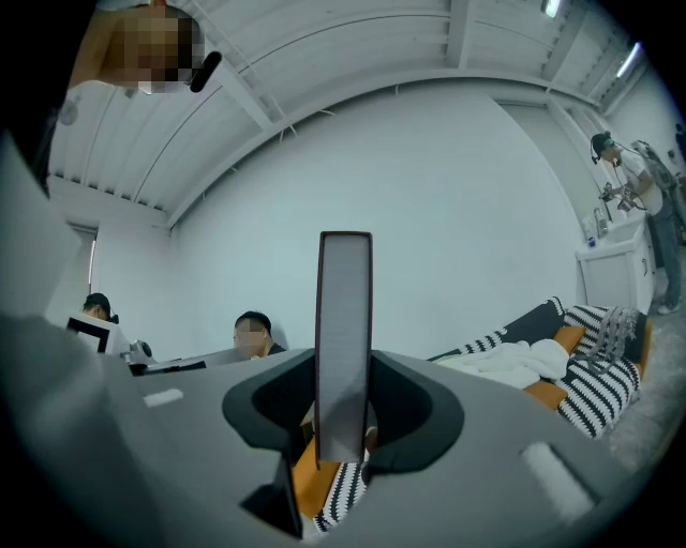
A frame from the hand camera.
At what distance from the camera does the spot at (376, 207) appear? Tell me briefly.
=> Roughly 0.934m.
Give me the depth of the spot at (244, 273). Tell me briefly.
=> I'd estimate 1.139m.
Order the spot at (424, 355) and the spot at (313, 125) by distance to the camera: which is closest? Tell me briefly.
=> The spot at (424, 355) is closer to the camera.
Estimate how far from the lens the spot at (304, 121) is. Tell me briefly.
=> 1.191m.
